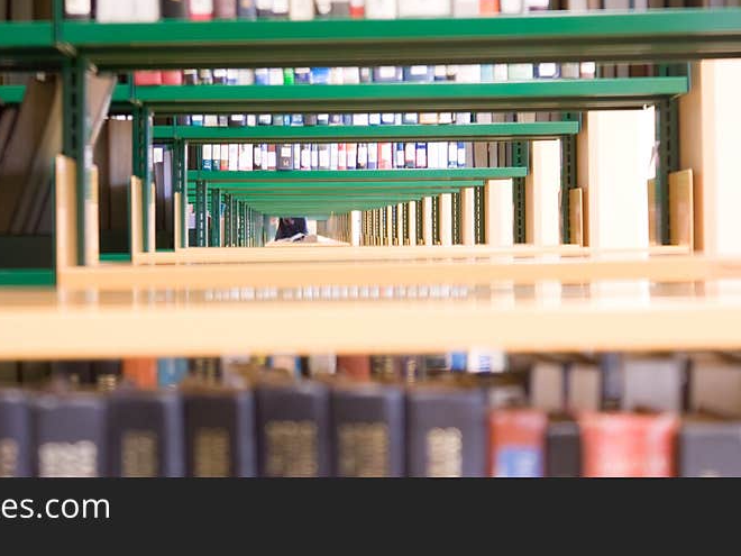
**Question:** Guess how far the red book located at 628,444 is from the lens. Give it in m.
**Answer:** 1.22m

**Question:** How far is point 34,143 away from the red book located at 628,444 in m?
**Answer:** 0.74m

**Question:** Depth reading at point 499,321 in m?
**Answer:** 1.19m

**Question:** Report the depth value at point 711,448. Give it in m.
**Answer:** 1.22m

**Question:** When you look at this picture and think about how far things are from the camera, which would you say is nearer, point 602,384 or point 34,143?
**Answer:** point 602,384

